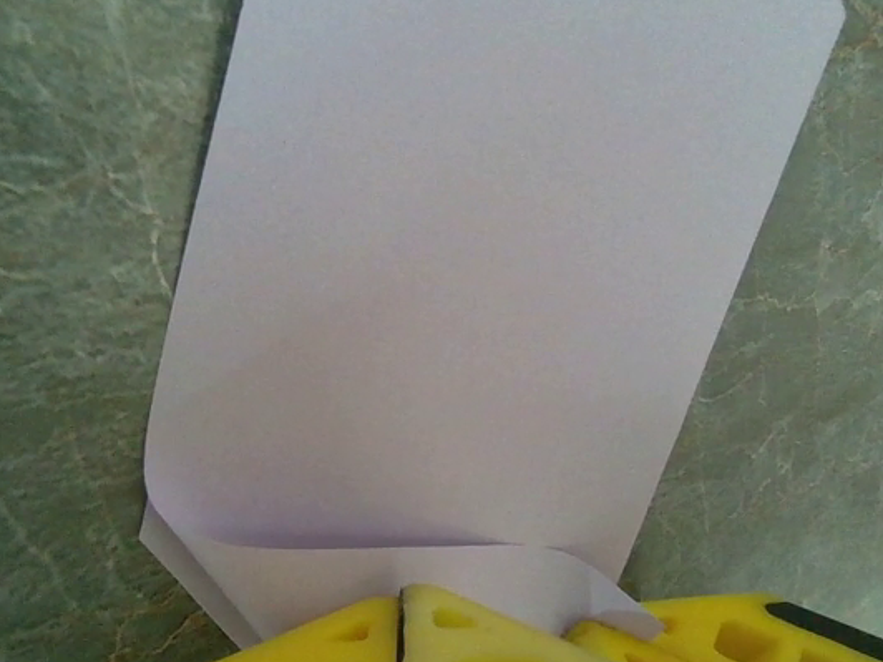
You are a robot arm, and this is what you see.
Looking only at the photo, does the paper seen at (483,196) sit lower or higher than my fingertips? higher
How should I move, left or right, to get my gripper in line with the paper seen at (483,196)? right
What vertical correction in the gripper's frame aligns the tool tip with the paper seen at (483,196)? up 5.5 cm
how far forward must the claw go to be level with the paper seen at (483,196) approx. 2.7 cm
